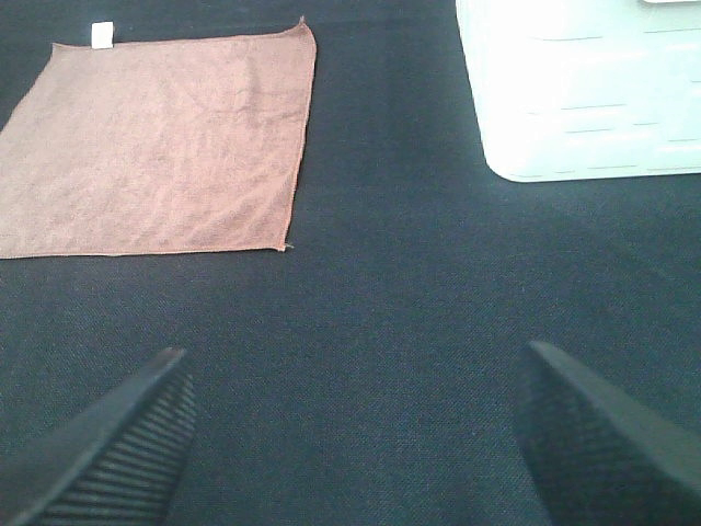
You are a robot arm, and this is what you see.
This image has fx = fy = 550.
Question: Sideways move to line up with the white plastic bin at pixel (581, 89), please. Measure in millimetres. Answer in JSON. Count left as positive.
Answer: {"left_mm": -164}

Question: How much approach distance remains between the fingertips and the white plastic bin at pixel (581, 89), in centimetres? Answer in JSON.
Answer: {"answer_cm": 28.7}

